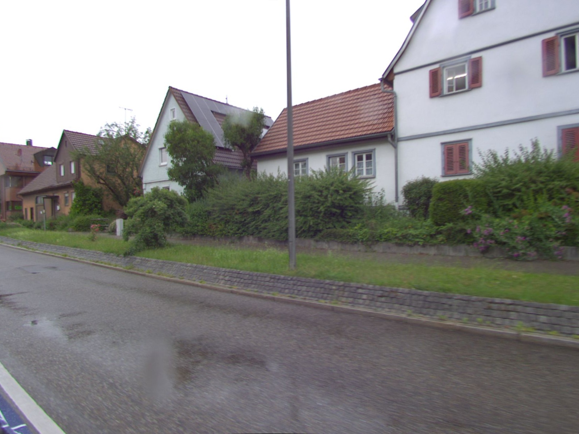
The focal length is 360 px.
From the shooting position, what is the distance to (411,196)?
1177 centimetres

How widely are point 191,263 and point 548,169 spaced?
29.9 feet

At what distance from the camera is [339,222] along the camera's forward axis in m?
11.9

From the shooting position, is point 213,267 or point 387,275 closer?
point 387,275

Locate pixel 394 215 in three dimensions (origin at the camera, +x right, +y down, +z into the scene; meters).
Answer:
(3.42, -0.06, 11.93)

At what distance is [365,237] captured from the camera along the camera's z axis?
10.5 metres

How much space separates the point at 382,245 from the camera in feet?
33.1

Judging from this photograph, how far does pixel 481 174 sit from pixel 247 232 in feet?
26.3

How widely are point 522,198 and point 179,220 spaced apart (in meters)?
10.1

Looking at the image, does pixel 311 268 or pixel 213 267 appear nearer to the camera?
pixel 311 268

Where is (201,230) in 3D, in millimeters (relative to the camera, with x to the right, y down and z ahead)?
(-3808, 567, 15470)

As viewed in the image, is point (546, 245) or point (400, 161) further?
point (400, 161)

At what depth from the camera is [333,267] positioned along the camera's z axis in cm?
734

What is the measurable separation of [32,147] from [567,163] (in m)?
60.0

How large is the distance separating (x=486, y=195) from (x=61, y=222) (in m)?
32.0

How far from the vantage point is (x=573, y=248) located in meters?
7.94

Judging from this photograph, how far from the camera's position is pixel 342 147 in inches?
577

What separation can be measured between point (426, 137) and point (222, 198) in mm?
8190

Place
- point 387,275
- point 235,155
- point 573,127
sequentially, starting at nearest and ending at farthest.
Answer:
point 387,275, point 573,127, point 235,155

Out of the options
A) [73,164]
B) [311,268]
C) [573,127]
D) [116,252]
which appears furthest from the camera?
[73,164]

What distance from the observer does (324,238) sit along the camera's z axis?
11.3 metres

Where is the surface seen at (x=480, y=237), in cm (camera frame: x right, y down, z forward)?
(452, 47, 876)

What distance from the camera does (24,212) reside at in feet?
129
